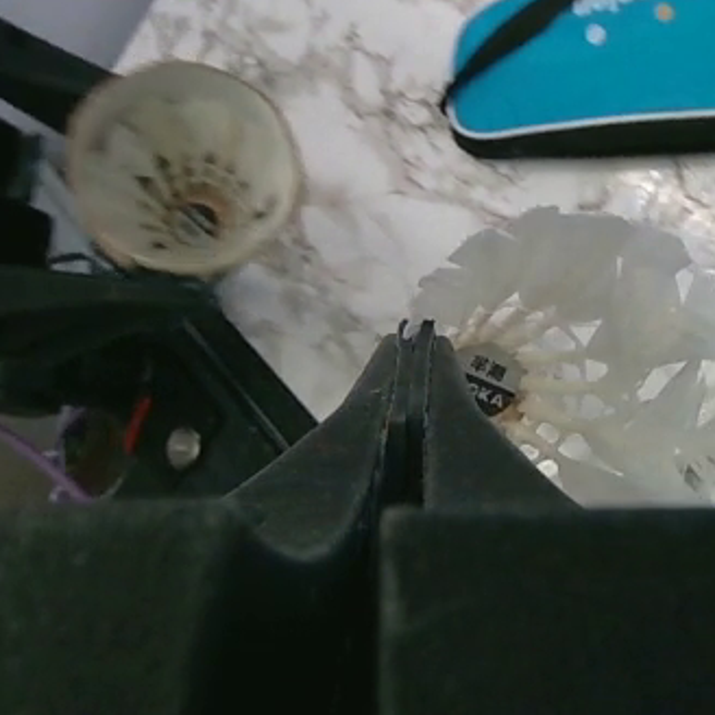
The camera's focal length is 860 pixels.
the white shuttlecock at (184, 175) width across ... 6.8 cm
